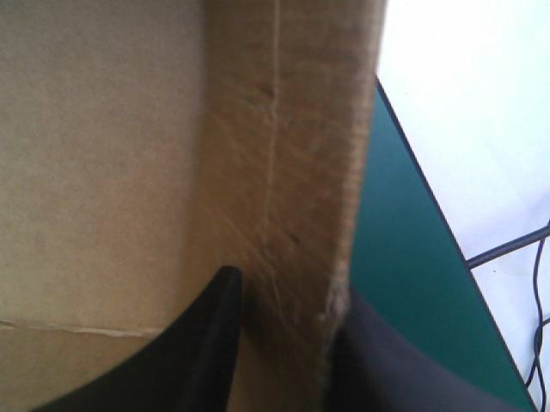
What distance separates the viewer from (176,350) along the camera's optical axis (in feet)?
0.251

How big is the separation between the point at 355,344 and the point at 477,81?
184 mm

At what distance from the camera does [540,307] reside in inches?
9.55

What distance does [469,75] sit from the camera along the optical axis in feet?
0.715

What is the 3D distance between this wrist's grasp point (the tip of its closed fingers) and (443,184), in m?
0.141

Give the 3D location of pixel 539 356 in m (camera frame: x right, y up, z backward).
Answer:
(0.154, -0.099, -0.248)

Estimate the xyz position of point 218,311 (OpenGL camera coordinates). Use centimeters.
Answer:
(-1.2, -2.7, -9.2)

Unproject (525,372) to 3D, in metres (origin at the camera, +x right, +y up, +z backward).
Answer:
(0.147, -0.109, -0.249)

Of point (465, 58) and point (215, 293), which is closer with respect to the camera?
point (215, 293)

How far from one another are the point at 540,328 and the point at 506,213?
7.3 cm

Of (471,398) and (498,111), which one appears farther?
(498,111)

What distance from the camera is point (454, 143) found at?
0.224m

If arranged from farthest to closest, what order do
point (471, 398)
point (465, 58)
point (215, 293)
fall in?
point (465, 58) > point (215, 293) > point (471, 398)

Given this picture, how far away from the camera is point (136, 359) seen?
7.4 cm

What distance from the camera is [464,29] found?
0.214 metres

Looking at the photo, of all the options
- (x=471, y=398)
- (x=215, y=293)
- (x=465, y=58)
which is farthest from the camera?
(x=465, y=58)

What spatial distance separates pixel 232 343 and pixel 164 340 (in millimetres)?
28

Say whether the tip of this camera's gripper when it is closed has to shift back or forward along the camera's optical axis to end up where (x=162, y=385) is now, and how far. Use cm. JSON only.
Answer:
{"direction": "back", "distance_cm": 5.7}

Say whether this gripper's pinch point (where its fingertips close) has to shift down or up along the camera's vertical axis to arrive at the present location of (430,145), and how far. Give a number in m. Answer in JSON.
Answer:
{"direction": "up", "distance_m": 0.053}

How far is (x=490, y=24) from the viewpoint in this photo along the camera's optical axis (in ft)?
0.702

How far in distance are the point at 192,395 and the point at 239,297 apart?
0.162 ft

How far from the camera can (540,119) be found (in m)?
0.223

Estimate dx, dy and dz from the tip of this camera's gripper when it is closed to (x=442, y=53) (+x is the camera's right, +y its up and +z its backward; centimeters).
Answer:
(8.3, 9.9, -9.3)

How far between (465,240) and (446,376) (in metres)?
0.179

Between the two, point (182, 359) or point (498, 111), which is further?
point (498, 111)

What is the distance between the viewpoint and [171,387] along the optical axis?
0.211 feet

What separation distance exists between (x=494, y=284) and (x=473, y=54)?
0.126 metres
